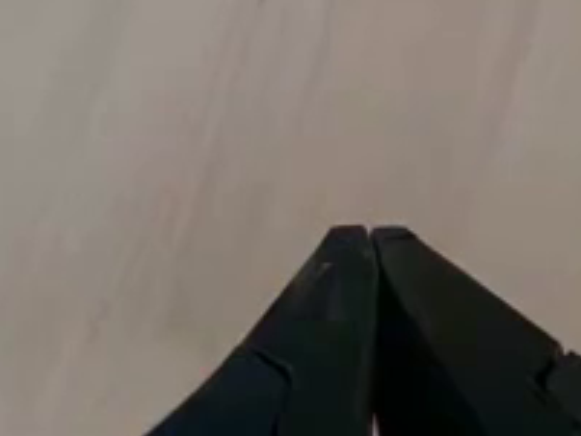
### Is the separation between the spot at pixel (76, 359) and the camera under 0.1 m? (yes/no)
no

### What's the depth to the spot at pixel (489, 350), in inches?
approx. 3 in

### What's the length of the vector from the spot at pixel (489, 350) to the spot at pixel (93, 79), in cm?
approx. 16 cm

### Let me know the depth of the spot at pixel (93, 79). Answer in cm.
approx. 22 cm

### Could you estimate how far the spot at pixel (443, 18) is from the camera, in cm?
approx. 23 cm

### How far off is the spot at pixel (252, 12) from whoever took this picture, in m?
approx. 0.22 m

